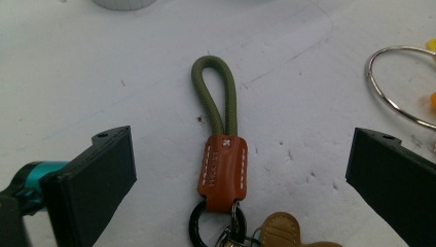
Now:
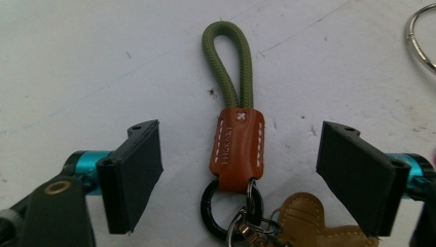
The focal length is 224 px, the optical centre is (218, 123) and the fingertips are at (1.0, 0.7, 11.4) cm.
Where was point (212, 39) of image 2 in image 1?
[200, 71]
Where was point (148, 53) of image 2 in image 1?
[141, 81]
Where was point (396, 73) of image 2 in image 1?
[359, 105]
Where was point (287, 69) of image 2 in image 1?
[267, 100]
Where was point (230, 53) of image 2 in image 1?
[217, 84]
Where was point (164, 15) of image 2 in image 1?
[156, 47]
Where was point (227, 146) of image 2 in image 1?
[214, 169]
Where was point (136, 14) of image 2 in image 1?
[131, 46]
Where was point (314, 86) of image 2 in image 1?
[290, 116]
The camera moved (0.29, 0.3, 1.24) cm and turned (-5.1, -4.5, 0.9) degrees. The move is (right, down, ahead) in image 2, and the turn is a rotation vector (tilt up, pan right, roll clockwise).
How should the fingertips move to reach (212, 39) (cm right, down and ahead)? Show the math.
Same point in image 1: (200, 71)
Lens distortion: small
With the camera's turn undone = (200, 71) rotated by (5.1, 4.5, -0.9) degrees = (216, 50)
Shift in y = 50 − 39 = 11 px
Pixels from centre = 50 − 123 = -73 px
Depth = (focal length × move down − pixels from centre × move ahead) / shift = (224 × 0.3 − (-73) × 1.24) / 11 = (67.2 − (-90.52)) / 11 = 157.72 / 11 = 14.3 cm
Right of the camera = (x − centre x) × depth / focal length = (212 − 218) × 14.3 / 224 = -0.4 cm
Down from the camera = (y − centre y) × depth / focal length = (39 − 123) × 14.3 / 224 = -5.4 cm
Offset = (right, down, depth) − fingertips = (-0.4, -5.4, 14.3) − (1.0, 0.7, 11.4) = (-1.4, -6.1, 2.9) cm
Between the fingers? no
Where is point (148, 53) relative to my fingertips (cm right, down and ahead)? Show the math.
Same point in image 1: (141, 81)
Lens distortion: small
With the camera's turn undone = (141, 81) rotated by (5.1, 4.5, -0.9) degrees = (158, 62)
Shift in x = 158 − 148 = 10 px
Pixels from centre = 158 − 218 = -60 px
Depth = (focal length × move right − pixels from centre × move ahead) / shift = (224 × 0.29 − (-60) × 1.24) / 10 = (64.96 − (-74.4)) / 10 = 139.36 / 10 = 13.9 cm
Right of the camera = (x − centre x) × depth / focal length = (148 − 218) × 13.9 / 224 = -4.3 cm
Down from the camera = (y − centre y) × depth / focal length = (53 − 123) × 13.9 / 224 = -4.3 cm
Offset = (right, down, depth) − fingertips = (-4.3, -4.3, 13.9) − (1.0, 0.7, 11.4) = (-5.3, -5.0, 2.5) cm
Between the fingers? no
